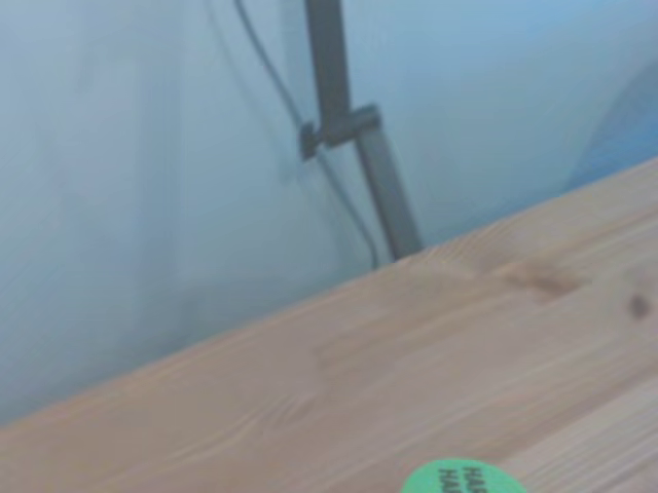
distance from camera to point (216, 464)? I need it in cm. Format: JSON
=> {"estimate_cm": 38.5}
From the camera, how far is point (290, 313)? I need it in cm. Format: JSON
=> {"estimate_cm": 47.0}
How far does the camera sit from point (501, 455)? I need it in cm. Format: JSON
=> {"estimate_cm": 38.1}
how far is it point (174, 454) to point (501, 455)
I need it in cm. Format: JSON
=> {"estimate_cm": 19.8}
